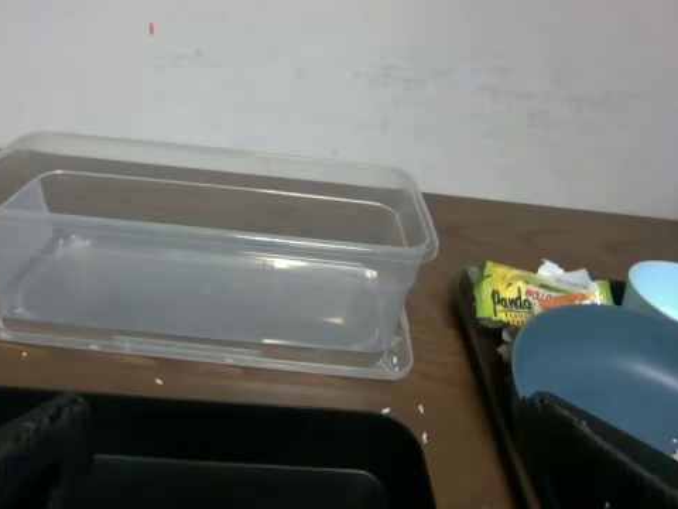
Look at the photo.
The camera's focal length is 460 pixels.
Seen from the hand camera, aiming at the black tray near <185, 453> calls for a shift down.
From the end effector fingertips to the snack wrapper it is 11.9 inches.
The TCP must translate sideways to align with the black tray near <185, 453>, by 2.6 inches to the left.
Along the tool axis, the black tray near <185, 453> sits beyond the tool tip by 4.3 inches.
